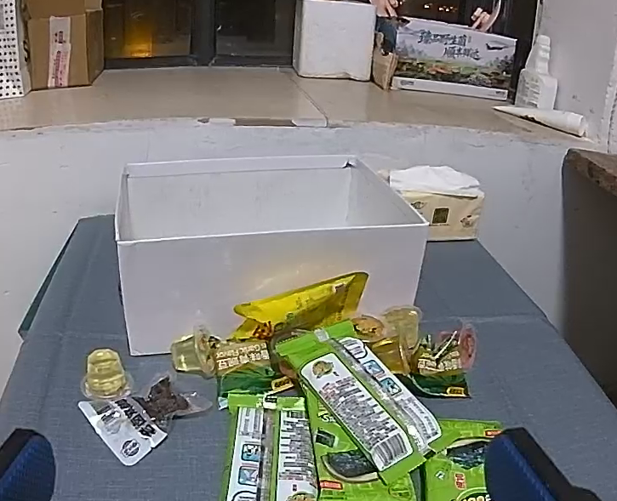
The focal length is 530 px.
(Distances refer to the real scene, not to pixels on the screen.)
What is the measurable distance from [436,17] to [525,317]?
100.9 centimetres

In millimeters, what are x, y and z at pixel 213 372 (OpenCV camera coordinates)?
(-83, 107, 445)

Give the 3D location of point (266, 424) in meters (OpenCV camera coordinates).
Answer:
(-0.031, 0.133, 0.384)

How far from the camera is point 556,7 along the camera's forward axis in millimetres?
962

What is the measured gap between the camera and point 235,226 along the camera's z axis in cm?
65.3

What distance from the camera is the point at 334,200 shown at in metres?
0.668

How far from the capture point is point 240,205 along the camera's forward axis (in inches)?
25.25

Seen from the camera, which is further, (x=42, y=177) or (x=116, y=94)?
(x=116, y=94)

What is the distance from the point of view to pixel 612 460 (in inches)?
15.13

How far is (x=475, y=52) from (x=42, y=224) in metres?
0.956

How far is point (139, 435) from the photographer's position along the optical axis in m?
0.367

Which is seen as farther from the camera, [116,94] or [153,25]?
[153,25]

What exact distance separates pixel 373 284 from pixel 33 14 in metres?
0.878

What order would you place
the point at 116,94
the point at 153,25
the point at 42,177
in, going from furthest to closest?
the point at 153,25
the point at 116,94
the point at 42,177

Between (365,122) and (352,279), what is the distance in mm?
408

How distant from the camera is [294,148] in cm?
79.4

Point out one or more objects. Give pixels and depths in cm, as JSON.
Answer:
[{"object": "open white box", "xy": [271, 250], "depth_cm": 45.5}, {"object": "dark sachet", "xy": [171, 401], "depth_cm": 40.3}]

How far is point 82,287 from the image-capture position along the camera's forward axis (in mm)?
556
